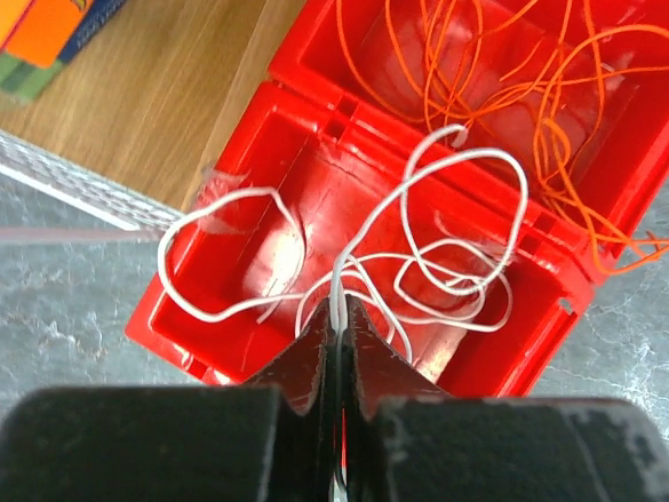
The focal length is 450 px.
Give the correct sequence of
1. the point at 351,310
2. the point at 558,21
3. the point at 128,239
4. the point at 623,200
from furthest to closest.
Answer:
1. the point at 128,239
2. the point at 558,21
3. the point at 623,200
4. the point at 351,310

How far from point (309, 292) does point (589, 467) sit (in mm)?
223

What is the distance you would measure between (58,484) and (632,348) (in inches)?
11.37

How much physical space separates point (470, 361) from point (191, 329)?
0.462 ft

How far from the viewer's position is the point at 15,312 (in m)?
0.272

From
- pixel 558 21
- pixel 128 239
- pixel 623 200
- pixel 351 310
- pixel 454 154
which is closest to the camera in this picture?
pixel 351 310

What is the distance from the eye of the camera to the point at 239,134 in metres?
0.177

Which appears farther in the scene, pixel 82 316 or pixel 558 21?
pixel 82 316

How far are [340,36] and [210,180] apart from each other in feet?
0.260

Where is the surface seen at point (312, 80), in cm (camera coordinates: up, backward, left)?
(6.6, -17.4, 0.8)

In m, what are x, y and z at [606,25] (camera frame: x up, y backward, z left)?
(0.108, -0.210, -0.131)

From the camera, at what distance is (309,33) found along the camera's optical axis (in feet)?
0.567

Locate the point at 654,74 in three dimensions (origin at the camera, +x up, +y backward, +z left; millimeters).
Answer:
(87, -214, -158)

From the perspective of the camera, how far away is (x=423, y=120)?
24.3cm

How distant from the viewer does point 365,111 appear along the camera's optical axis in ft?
0.568

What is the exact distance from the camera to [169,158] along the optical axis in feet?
0.808

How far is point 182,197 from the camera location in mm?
248

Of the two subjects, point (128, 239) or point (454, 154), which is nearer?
point (454, 154)

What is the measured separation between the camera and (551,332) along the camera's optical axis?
0.696ft

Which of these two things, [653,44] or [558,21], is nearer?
[653,44]

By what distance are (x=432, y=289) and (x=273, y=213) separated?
0.098m

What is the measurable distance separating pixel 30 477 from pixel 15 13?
15.9cm

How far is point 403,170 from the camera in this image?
6.83 inches
